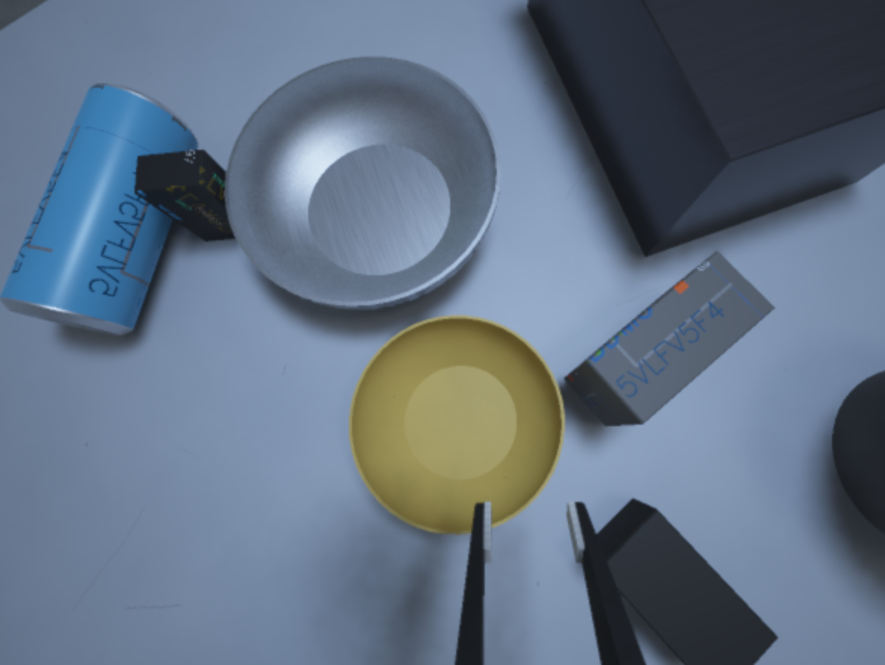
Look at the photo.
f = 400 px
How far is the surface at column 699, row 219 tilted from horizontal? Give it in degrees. 90°
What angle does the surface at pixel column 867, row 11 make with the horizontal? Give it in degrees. 0°
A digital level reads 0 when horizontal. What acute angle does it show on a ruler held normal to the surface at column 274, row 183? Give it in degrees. 50°
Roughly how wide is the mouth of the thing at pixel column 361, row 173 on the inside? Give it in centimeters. 14.7 centimetres
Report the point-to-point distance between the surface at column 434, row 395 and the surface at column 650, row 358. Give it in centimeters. 11.8 centimetres
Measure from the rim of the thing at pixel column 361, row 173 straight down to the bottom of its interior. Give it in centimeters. 3.4 centimetres
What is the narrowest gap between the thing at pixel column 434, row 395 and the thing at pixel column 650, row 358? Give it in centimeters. 1.1 centimetres
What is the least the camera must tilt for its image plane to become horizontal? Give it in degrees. 16°
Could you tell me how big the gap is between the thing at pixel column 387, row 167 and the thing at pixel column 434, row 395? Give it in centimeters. 1.4 centimetres
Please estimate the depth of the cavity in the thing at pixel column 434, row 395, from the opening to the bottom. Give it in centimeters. 3.2 centimetres
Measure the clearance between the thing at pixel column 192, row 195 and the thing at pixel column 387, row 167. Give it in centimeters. 0.3 centimetres
